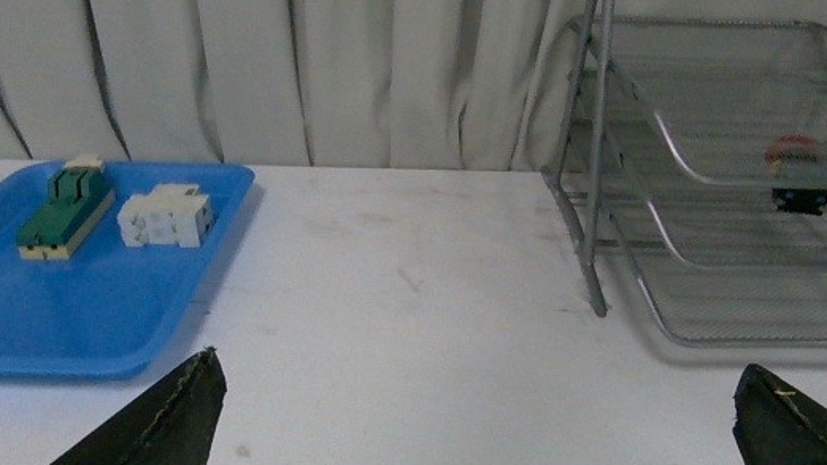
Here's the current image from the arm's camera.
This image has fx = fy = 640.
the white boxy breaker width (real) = 3.4 in
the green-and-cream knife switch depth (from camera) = 24.0 in
